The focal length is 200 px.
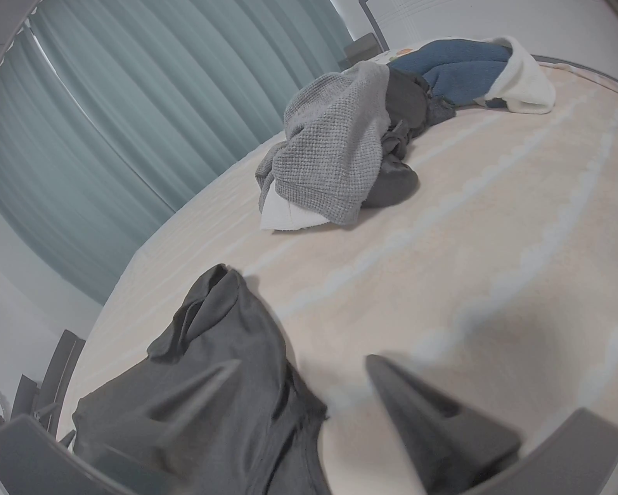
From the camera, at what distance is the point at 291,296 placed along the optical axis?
16.1 centimetres

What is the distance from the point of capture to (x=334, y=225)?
0.195 meters

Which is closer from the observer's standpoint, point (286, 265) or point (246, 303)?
point (246, 303)

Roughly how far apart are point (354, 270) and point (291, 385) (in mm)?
90

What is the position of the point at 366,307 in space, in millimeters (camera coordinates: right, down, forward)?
(38, 38, 124)

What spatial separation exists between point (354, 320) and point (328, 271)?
0.159 feet

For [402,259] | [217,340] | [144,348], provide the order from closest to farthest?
[402,259] → [217,340] → [144,348]

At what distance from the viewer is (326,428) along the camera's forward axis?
0.275 feet

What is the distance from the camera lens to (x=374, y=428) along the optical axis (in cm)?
7.5

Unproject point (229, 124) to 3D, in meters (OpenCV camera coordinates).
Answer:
(-0.491, -0.789, 1.109)

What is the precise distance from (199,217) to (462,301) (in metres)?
0.605

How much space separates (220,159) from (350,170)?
1338 millimetres

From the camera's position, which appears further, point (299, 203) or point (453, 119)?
point (453, 119)

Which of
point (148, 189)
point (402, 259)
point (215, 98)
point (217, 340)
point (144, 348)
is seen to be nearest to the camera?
point (402, 259)

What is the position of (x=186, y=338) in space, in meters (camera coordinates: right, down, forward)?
(-0.123, 0.091, 0.169)

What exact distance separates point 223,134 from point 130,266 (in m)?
0.966

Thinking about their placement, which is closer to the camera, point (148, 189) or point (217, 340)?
point (217, 340)

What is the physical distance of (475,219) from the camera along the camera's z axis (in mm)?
123

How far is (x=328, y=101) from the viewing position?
184 millimetres

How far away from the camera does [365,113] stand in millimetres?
157

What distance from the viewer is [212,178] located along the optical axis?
4.164 feet

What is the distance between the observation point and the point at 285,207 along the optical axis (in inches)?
7.81
